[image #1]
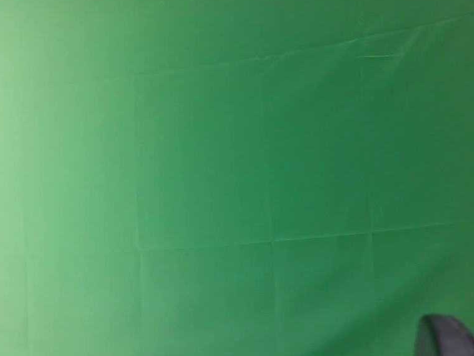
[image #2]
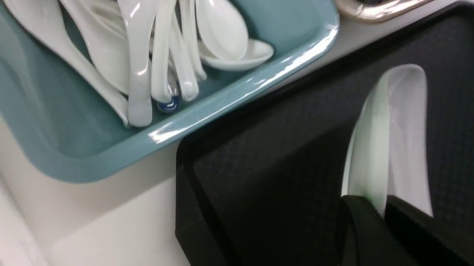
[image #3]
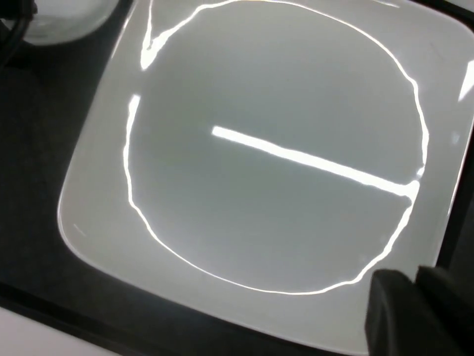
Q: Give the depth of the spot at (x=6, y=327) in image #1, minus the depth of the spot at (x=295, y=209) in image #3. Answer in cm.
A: 42.5 centimetres
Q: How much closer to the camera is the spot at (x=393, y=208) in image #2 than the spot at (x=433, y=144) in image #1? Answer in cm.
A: 51.3 centimetres
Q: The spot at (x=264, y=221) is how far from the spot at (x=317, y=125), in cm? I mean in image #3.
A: 7.8 centimetres
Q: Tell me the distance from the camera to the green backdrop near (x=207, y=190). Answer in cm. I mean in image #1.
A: 67.8 centimetres
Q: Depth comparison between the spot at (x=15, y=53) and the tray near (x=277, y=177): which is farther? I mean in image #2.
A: The tray near (x=277, y=177)
